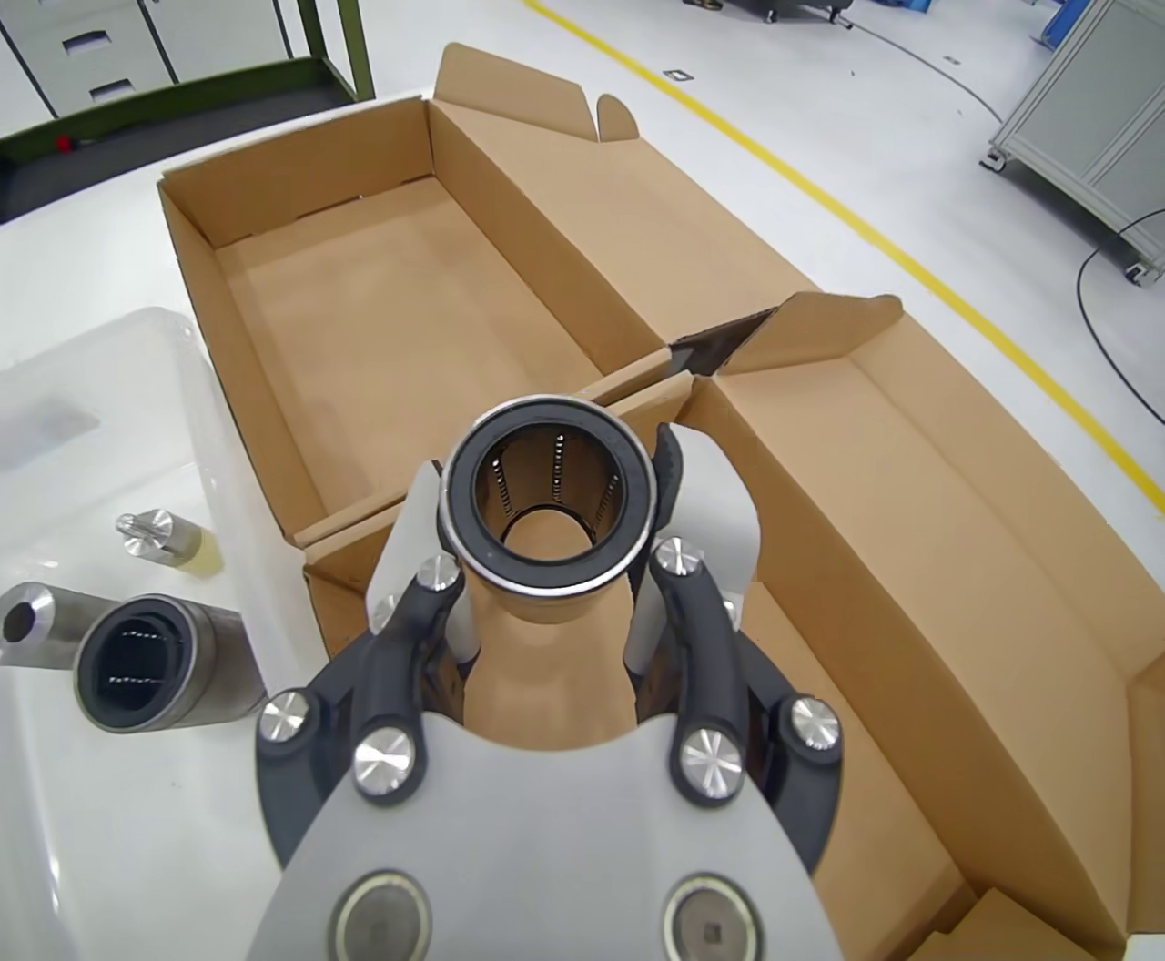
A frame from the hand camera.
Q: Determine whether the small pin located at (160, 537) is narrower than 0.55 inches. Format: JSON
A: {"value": false}
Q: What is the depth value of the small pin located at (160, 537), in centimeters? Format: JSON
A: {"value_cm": 20.2}
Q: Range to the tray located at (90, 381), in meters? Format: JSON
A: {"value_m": 0.200}
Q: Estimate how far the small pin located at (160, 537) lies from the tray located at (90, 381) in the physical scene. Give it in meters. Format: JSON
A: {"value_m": 0.086}
